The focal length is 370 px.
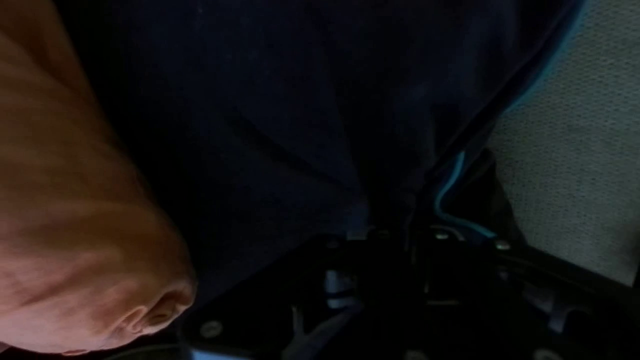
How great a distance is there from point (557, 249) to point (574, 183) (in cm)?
4.8

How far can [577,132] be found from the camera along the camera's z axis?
236 mm

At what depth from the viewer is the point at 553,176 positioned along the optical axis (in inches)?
9.74

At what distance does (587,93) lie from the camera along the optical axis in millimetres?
228

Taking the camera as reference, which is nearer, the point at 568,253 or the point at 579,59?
the point at 579,59

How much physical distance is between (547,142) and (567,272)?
16.5cm

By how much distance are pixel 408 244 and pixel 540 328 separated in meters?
0.065

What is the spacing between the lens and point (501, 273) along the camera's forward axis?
114mm

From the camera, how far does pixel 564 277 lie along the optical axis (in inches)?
4.07

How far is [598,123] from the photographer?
0.757ft

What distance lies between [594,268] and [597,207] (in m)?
0.045

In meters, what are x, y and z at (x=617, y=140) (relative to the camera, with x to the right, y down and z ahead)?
(0.186, -0.026, 0.231)

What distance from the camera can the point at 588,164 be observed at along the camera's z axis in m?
0.240

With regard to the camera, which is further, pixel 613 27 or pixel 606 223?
pixel 606 223

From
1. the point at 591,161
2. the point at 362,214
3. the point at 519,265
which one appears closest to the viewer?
the point at 519,265

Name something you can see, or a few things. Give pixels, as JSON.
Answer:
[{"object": "navy pillow", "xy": [280, 100]}]

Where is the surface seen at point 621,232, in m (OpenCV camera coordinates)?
(0.200, 0.034, 0.246)

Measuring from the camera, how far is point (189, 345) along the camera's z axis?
78 millimetres
